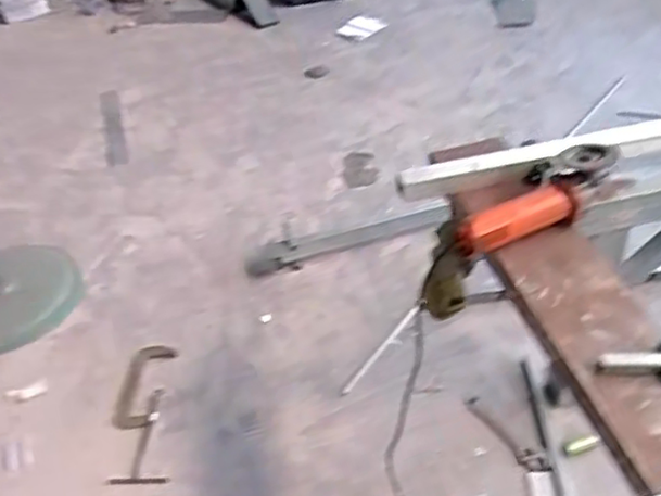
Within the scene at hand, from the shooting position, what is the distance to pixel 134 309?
1.90 m

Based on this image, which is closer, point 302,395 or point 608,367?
point 608,367

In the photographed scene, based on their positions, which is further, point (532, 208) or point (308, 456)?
point (308, 456)

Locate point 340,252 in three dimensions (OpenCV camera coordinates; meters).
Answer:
(0.029, 0.012, 2.031)

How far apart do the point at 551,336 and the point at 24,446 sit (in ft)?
4.11

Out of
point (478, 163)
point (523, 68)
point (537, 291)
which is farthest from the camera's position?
point (523, 68)

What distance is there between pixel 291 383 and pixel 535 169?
85.3cm

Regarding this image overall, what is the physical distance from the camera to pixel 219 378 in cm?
178.1

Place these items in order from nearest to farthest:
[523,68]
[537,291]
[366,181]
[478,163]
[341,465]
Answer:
1. [537,291]
2. [478,163]
3. [341,465]
4. [366,181]
5. [523,68]

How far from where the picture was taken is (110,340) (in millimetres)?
1890

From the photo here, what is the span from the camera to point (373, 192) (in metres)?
2.22

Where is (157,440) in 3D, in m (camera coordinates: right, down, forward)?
(-0.389, 0.434, 1.656)

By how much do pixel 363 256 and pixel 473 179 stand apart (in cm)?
85.4

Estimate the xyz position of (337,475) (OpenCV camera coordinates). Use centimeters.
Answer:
(1.6, 50.6, 160.5)

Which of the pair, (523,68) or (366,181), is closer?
(366,181)

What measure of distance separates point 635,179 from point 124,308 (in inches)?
51.18

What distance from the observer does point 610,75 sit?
261.0cm

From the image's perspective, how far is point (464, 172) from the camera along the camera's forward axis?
117.8cm

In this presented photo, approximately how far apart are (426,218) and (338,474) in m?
0.79

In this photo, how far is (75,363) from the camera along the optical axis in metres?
1.85

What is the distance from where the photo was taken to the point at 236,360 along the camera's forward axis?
1.82 metres

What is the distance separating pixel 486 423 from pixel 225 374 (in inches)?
25.33

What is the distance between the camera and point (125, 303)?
1.90 metres
